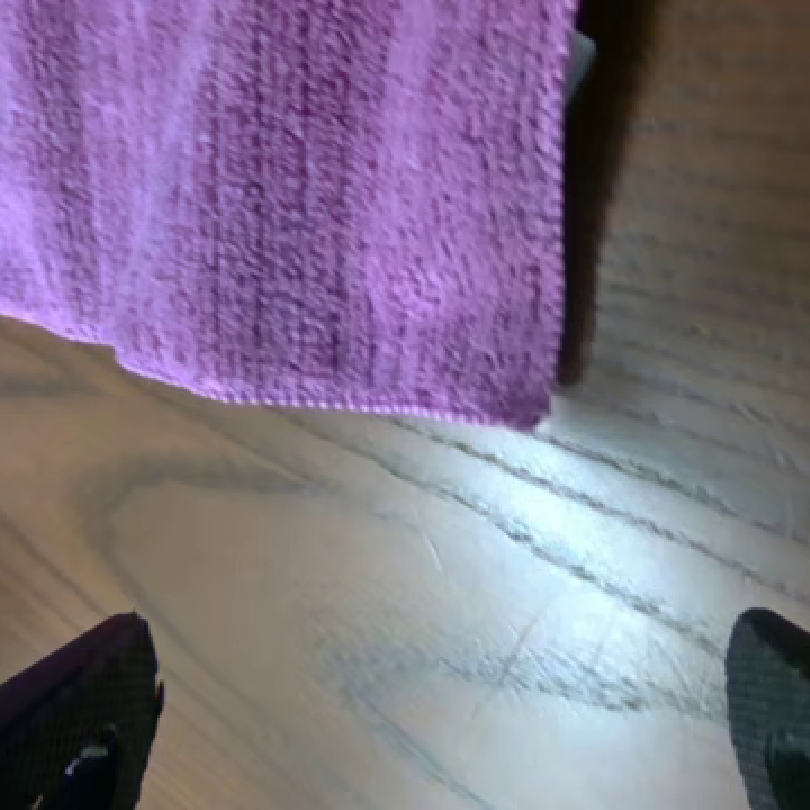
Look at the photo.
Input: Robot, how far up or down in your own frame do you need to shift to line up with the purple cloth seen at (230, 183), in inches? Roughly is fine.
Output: up by 2
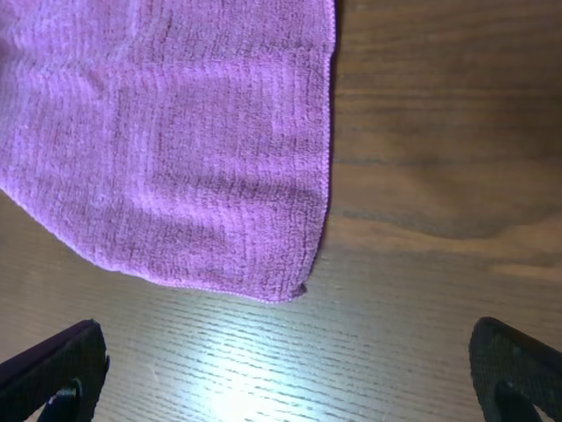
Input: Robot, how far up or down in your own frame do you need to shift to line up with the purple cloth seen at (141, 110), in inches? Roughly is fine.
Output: up by 1
